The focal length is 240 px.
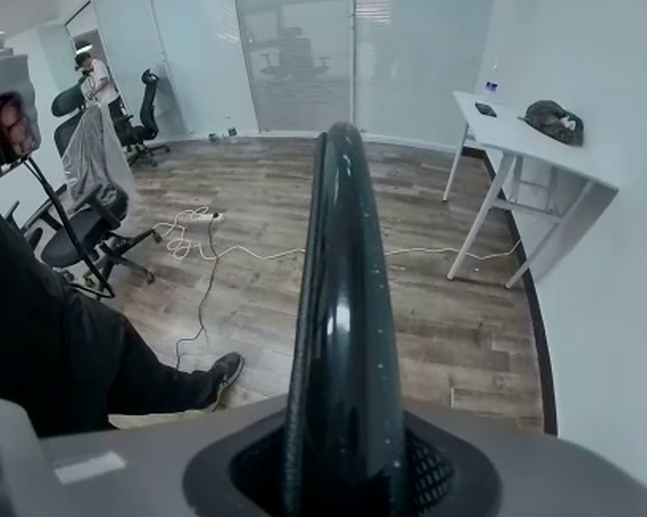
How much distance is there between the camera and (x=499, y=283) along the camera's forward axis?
1.167m

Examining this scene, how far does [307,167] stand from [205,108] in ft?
6.292

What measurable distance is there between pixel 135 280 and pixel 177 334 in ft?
2.188

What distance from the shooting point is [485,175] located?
191.0cm

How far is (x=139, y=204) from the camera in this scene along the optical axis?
2.245 metres

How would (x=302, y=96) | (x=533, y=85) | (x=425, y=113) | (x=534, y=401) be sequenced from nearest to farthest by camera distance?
(x=534, y=401)
(x=533, y=85)
(x=425, y=113)
(x=302, y=96)

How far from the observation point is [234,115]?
108.48 inches

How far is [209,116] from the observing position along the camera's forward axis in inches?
112.88

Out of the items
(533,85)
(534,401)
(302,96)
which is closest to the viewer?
(534,401)

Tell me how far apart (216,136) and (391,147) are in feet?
7.605

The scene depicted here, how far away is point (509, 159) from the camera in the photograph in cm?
67.3

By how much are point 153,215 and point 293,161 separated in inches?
56.10

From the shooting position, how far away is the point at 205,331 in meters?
1.208

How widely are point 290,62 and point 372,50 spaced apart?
33.75 inches

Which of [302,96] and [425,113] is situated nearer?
[425,113]

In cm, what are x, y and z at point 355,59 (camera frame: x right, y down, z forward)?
(25.8, -191.2, 194.4)

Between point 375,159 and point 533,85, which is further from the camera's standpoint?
point 375,159

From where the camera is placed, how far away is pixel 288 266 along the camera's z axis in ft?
4.695

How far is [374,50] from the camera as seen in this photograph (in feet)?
5.983

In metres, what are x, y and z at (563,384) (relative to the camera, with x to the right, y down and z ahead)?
(1.010, 0.531, 0.654)

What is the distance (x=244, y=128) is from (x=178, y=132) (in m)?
1.235

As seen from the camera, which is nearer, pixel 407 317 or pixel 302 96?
pixel 407 317

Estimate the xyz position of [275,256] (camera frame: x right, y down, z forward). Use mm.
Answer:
(-296, -11, 1493)
